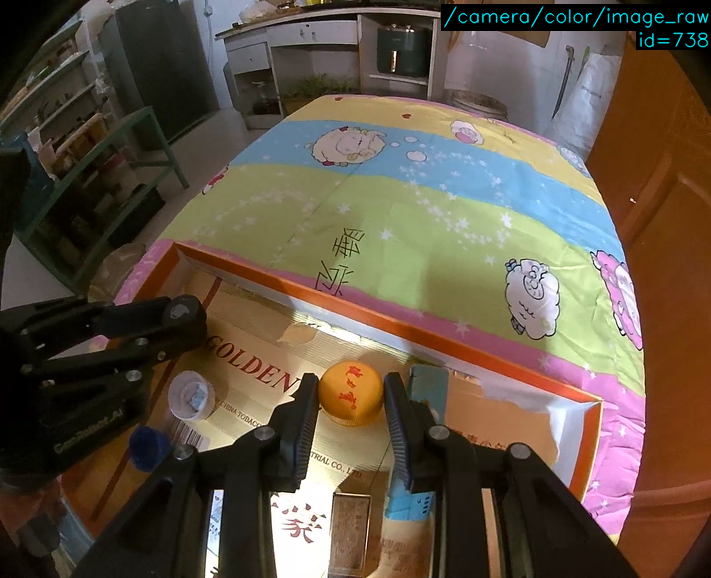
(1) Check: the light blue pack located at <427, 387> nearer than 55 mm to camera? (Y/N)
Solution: N.
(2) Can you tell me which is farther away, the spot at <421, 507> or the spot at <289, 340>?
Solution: spot at <289, 340>
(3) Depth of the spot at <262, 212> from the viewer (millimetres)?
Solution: 227
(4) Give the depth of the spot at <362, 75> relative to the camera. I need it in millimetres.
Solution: 954
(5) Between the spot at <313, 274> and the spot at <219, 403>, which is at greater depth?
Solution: spot at <313, 274>
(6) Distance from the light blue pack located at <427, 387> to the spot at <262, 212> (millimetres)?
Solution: 199
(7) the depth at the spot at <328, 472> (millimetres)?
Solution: 125
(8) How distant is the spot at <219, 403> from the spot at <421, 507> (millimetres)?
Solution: 127
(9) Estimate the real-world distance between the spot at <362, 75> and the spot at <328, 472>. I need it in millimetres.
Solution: 1476
